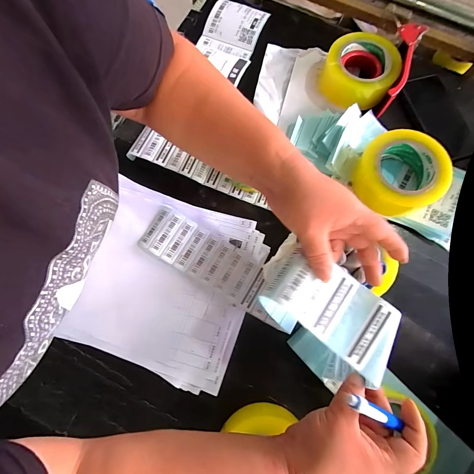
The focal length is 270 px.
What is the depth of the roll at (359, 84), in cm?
44.6
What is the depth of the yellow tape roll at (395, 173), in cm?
39.8
